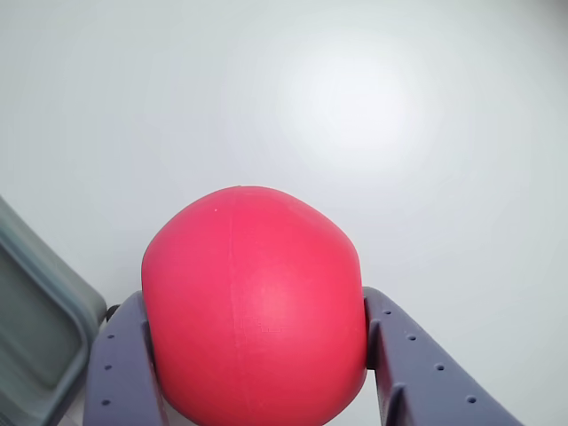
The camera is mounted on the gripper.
1. Report the point-to-point distance between the surface at (59, 145) and the surface at (36, 377). Round it. Reply in plain English.
Looks like 16 cm.
2. What is the distance between the camera and the surface at (59, 145)? Round it. Reply in plain English.
Depth: 29 cm.
3. Determine the distance from the surface at (538, 54) to the surface at (353, 19). Round it. Reply in plain English.
approx 14 cm
4. How far does the surface at (62, 164) lie from the point of view of this shot? Round it. Reply in plain English.
Depth: 29 cm.
5. Estimate the camera's range to the surface at (336, 56). Round it. Reply in plain English.
Somewhere near 30 cm.
6. Who is nearer to the camera, the surface at (36, 377) or the surface at (538, 54)? Reply in plain English.
The surface at (36, 377) is nearer the lens.
7. Let me check the distance from the surface at (220, 77) to the surface at (62, 164). Round it. Reply in plain English.
I'd say 12 cm.
8. Need depth of the surface at (353, 19) from the camera. Round it. Reply in plain English.
Looks like 30 cm.
